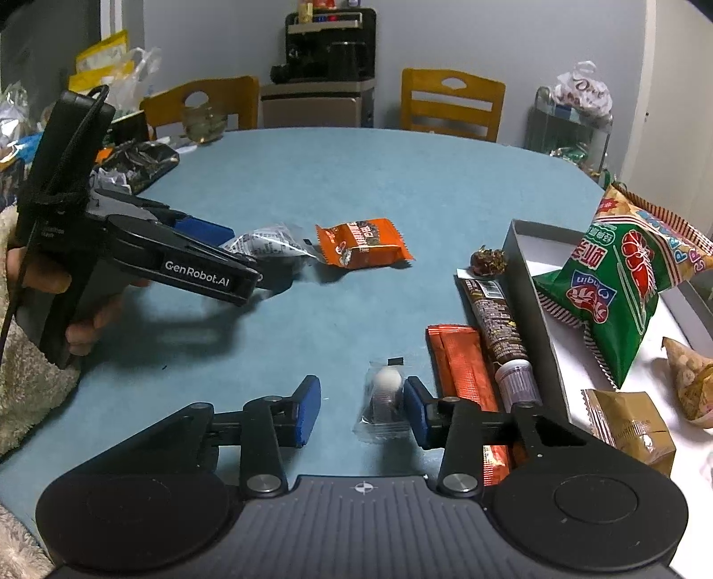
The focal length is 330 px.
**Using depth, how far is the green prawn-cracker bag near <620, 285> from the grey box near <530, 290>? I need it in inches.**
It's about 2.3 in.

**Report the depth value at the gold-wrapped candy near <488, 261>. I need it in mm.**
Its depth is about 237 mm.

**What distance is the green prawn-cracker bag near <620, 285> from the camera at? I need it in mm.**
Close to 153 mm.

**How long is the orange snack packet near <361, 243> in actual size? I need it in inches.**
That's around 2.6 in.

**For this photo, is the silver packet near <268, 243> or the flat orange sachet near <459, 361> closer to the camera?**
That's the flat orange sachet.

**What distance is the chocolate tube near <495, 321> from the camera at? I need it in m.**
Around 0.191 m.

